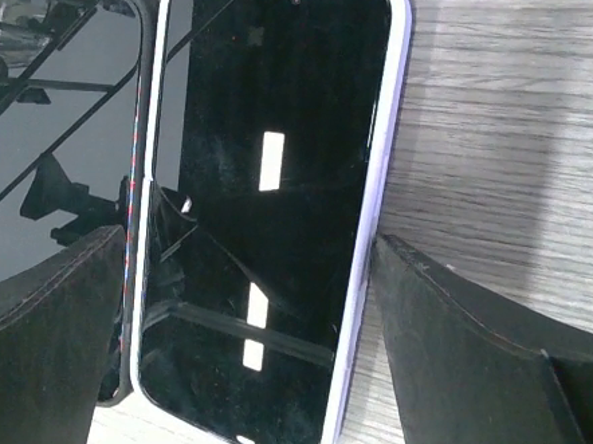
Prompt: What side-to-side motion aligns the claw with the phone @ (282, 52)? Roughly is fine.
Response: 1 cm right

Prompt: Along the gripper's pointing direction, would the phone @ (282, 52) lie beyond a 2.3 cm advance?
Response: yes

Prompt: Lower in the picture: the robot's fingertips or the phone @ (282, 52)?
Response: the robot's fingertips

